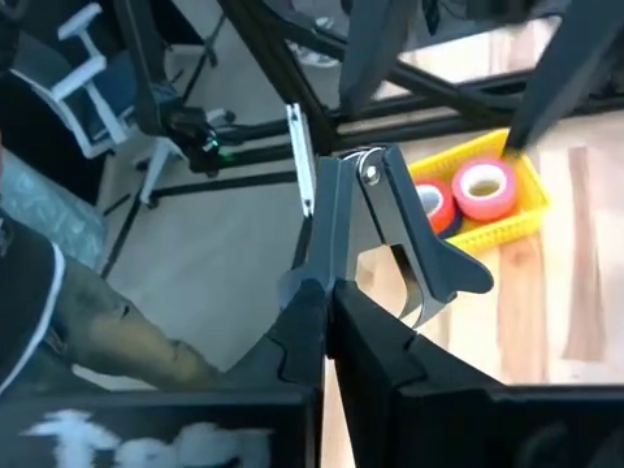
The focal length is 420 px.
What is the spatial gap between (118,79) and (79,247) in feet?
3.058

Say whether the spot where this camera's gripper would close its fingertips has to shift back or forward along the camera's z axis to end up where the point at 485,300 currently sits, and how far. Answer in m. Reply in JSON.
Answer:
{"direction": "forward", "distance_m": 0.325}

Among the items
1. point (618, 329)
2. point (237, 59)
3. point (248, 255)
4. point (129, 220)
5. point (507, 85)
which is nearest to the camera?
point (618, 329)

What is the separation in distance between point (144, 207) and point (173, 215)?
0.880 feet

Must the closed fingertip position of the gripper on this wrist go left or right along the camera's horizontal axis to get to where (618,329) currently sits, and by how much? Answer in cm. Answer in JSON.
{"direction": "right", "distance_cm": 25.9}

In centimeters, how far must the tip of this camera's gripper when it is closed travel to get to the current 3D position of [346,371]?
2.5

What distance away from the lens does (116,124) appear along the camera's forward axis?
1.796 metres

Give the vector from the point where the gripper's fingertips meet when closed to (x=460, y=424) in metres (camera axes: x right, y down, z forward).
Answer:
(0.008, 0.001, -0.068)

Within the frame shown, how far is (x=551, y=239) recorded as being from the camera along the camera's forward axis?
43.7cm

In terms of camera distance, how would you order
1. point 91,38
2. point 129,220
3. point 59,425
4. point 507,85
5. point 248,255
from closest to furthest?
1. point 59,425
2. point 507,85
3. point 248,255
4. point 91,38
5. point 129,220

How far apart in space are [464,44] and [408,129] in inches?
7.02

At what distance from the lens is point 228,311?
1681 millimetres

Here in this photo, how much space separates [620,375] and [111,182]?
2793 mm

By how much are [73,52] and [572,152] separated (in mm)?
2201

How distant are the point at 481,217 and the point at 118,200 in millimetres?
2453

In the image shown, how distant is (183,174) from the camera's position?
2305 millimetres

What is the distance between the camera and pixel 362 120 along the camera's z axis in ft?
2.066

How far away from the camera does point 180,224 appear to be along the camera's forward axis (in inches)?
82.81

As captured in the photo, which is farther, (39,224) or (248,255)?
(39,224)

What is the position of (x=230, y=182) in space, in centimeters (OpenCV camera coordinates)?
(-40.5, -25.6, 208.8)

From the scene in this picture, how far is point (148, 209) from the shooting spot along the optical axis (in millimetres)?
2290

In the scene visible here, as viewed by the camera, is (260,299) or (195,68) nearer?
(260,299)

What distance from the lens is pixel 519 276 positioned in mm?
433

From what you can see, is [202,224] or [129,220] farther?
[129,220]

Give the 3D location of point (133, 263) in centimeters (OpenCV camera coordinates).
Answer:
(-91.0, 14.8, 211.4)

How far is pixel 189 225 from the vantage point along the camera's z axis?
206.5 cm

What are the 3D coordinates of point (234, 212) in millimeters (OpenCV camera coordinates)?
(-363, -101, 1965)
